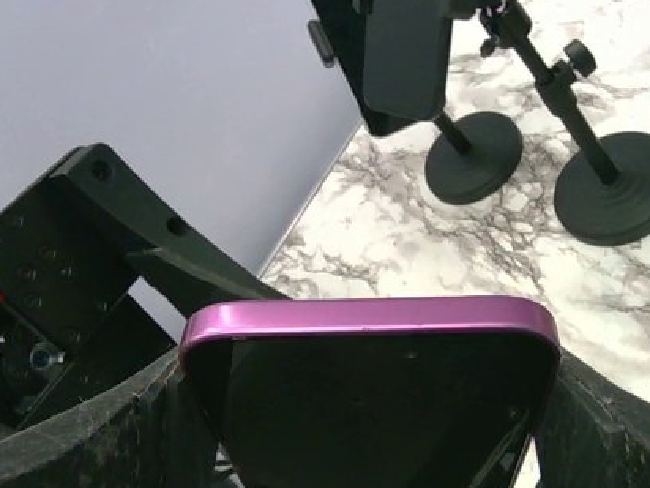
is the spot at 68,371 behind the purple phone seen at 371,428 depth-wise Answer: yes
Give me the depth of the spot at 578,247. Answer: ~524 millimeters
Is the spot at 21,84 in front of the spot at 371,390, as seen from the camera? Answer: no
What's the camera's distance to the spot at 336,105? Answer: ~869 millimeters
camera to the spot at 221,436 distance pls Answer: ~134 millimeters
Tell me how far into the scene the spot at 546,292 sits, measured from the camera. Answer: ~524 millimeters
